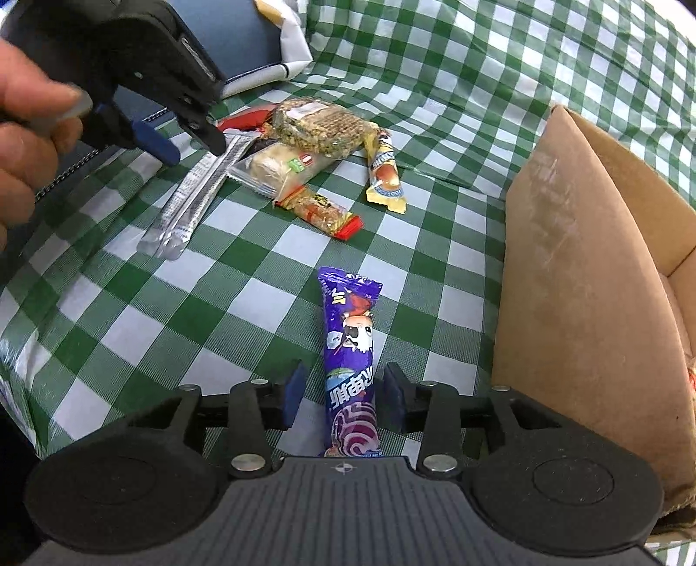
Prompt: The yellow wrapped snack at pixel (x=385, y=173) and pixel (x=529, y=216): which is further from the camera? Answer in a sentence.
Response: Of the yellow wrapped snack at pixel (x=385, y=173) and pixel (x=529, y=216), the one farther from the camera is the yellow wrapped snack at pixel (x=385, y=173).

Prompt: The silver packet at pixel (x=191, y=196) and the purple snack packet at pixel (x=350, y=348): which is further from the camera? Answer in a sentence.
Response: Of the silver packet at pixel (x=191, y=196) and the purple snack packet at pixel (x=350, y=348), the one farther from the camera is the silver packet.

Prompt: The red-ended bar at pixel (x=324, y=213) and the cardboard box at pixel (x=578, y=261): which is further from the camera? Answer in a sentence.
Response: Of the red-ended bar at pixel (x=324, y=213) and the cardboard box at pixel (x=578, y=261), the one farther from the camera is the red-ended bar.

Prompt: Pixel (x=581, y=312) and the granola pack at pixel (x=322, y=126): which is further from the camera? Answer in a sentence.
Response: Of pixel (x=581, y=312) and the granola pack at pixel (x=322, y=126), the one farther from the camera is the granola pack at pixel (x=322, y=126).

